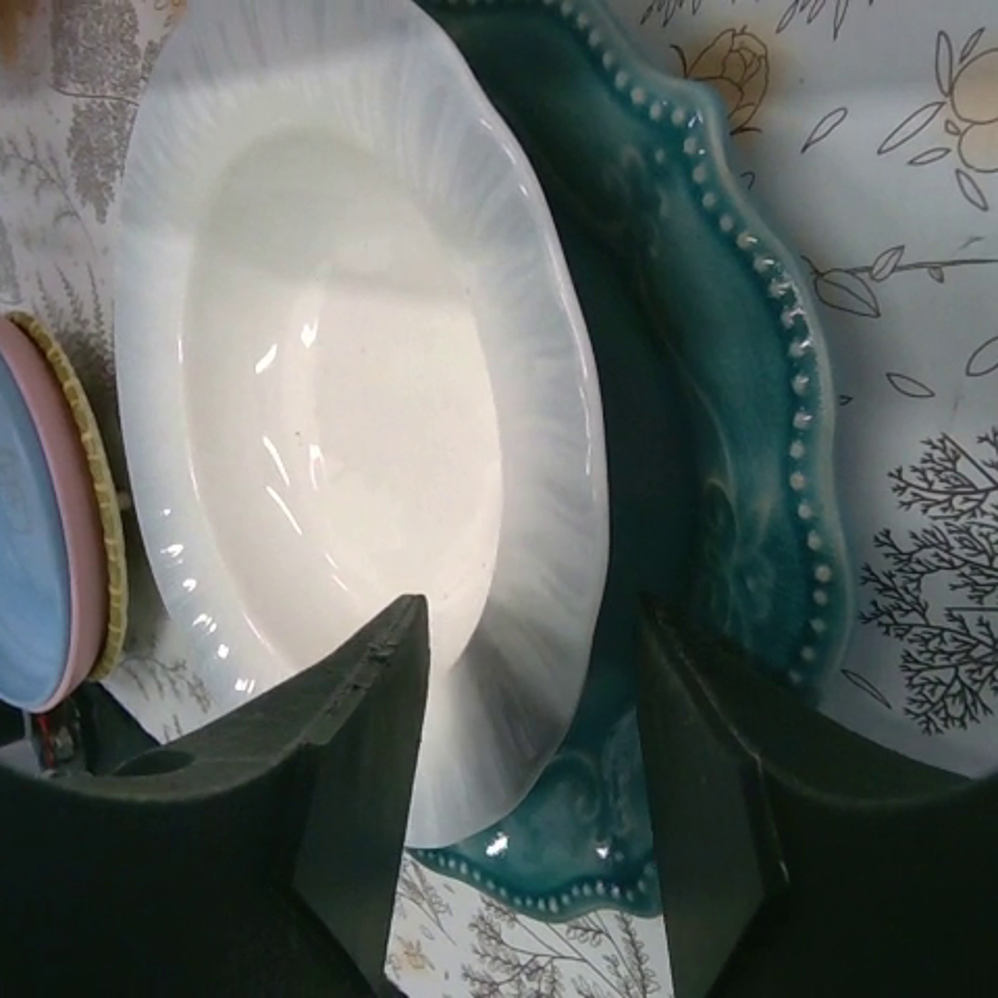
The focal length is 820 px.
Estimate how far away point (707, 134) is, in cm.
11.8
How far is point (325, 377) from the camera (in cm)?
21.0
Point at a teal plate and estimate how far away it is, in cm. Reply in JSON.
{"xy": [718, 400], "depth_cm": 13.2}
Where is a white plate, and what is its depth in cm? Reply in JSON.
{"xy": [358, 373], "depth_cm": 20.0}
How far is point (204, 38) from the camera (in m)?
0.166
